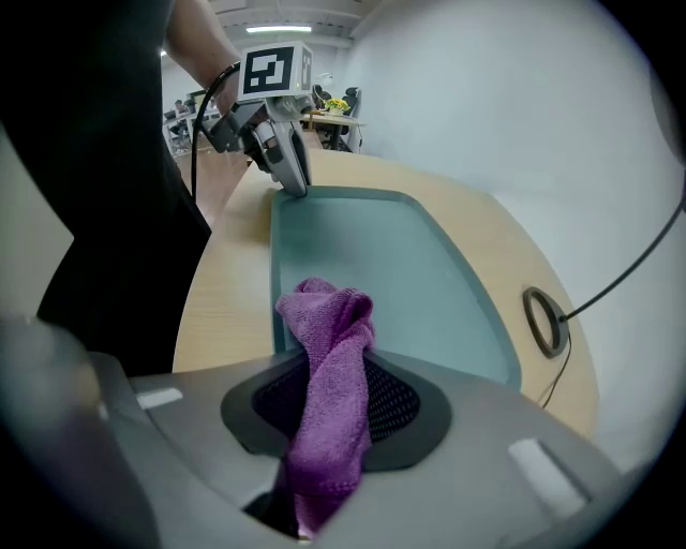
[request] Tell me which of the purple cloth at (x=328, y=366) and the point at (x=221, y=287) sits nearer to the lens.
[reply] purple cloth at (x=328, y=366)
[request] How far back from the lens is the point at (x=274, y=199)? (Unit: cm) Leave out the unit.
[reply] 20.5
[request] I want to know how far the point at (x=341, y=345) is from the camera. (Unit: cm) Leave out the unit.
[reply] 8.8
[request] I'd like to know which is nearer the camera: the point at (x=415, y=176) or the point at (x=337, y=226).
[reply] point at (x=337, y=226)
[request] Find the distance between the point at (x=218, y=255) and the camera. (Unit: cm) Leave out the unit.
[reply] 15.2
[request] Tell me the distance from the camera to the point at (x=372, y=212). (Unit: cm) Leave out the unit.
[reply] 23.6
